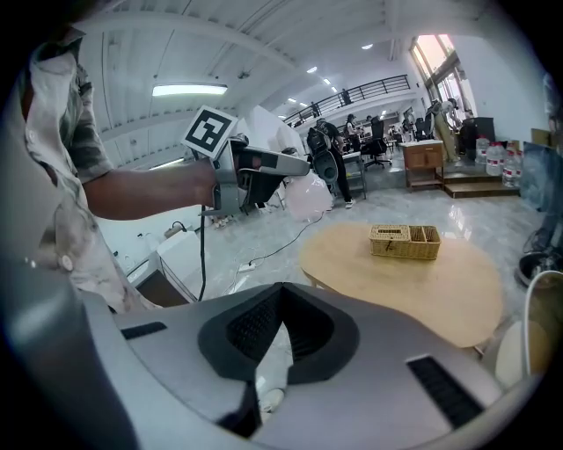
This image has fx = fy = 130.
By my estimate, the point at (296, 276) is 1.4 m from the camera.
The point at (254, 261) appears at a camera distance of 1.9 m.
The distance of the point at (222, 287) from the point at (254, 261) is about 0.6 m.
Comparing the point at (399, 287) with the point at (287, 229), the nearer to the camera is the point at (399, 287).
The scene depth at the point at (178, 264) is 2.1 m.
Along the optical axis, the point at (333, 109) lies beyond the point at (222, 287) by 4.7 m.
